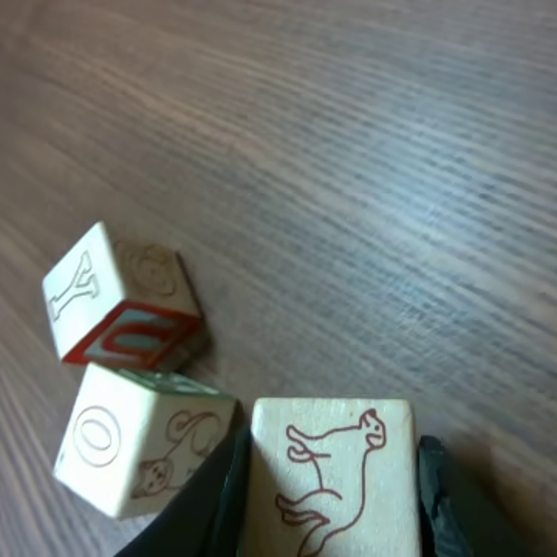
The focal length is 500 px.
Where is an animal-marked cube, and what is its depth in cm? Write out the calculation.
Pixel: (127, 324)
Edge pixels: (44, 289), (195, 302)
Span in pixels = √((195 - 44)² + (302 - 289)²) = 152 px
Real span ≈ 4.4 cm
Distance from the camera = focal length × real span / span in pixels = 500 × 4.4 / 152 = 14.5 cm
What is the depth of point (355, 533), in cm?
7.9
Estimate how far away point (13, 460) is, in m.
0.188
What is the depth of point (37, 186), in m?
0.229
